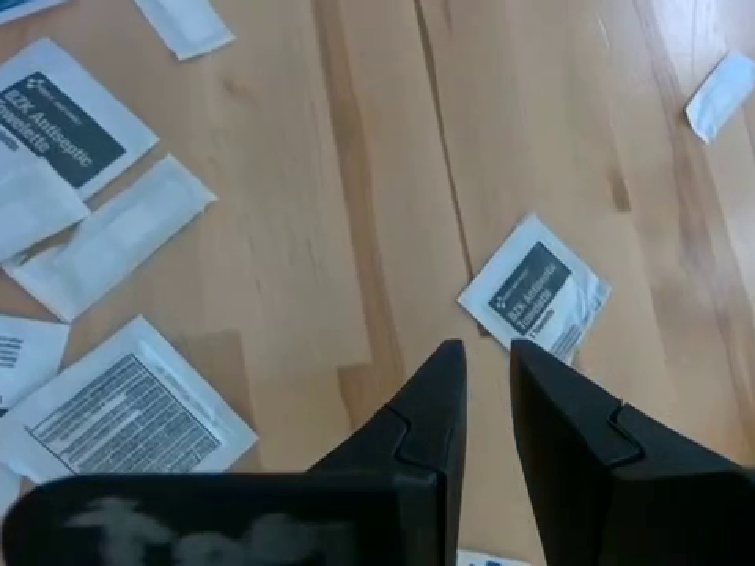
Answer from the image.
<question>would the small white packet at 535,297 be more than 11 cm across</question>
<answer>No</answer>
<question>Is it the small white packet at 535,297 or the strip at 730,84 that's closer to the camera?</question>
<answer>The small white packet</answer>
